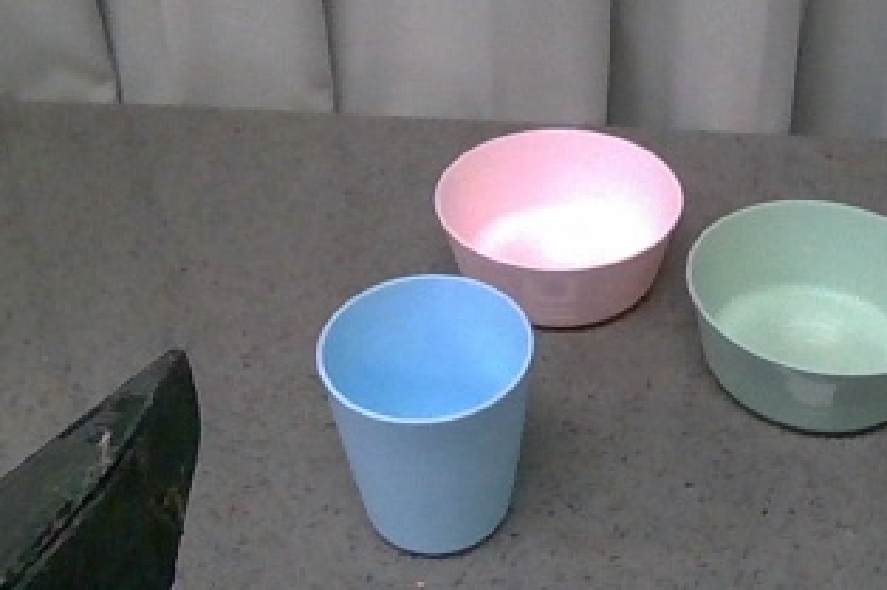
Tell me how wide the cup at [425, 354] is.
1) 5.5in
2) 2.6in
2

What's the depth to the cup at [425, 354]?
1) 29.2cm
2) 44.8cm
2

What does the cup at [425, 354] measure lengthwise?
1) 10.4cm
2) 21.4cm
1

